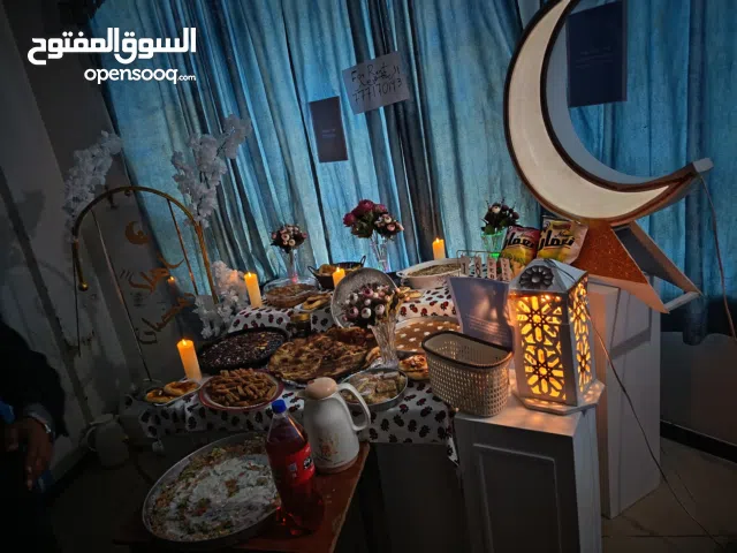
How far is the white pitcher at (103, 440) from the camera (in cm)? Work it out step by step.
Endpoints: (94, 420), (122, 464)
Real span ≈ 27.6 cm
Span in the image = √((122 - 94)² + (464 - 420)²) = 52 px
Focal length ≈ 510 px
Depth = focal length × real span / span in the image = 510 × 27.6 / 52 = 270.7 cm
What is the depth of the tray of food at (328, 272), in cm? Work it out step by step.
Endpoints: (307, 269), (366, 257)
Real span ≈ 27.6 cm
Span in the image = √((366 - 307)² + (269 - 257)²) = 60 px
Depth = focal length × real span / span in the image = 510 × 27.6 / 60 = 234.6 cm
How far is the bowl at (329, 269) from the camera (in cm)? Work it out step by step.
Endpoints: (307, 269), (366, 257)
Real span ≈ 27.6 cm
Span in the image = √((366 - 307)² + (269 - 257)²) = 60 px
Depth = focal length × real span / span in the image = 510 × 27.6 / 60 = 234.6 cm
